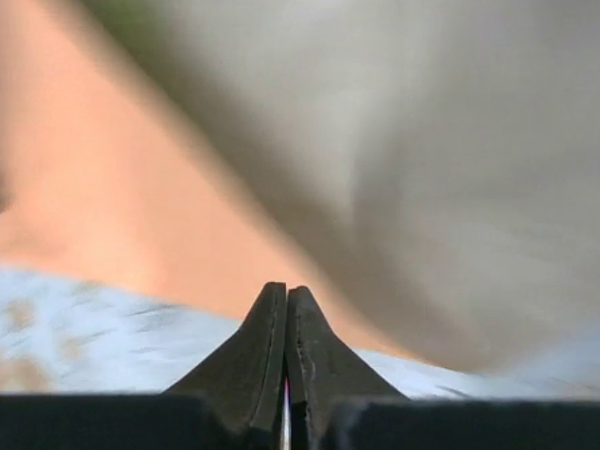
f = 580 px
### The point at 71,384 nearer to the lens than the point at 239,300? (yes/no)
No

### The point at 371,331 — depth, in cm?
About 23 cm

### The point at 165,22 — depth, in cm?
About 24 cm

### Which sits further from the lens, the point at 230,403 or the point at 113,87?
The point at 113,87

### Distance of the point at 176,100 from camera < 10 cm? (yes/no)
No

